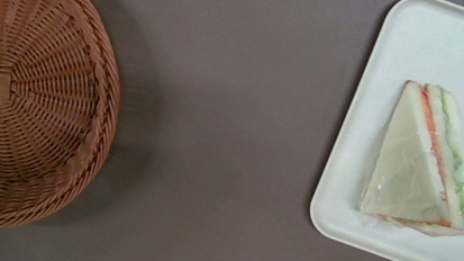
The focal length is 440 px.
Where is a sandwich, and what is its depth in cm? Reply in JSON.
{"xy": [425, 163], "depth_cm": 38.7}
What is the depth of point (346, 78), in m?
0.45
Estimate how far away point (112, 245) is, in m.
0.51
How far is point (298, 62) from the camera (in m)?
0.45
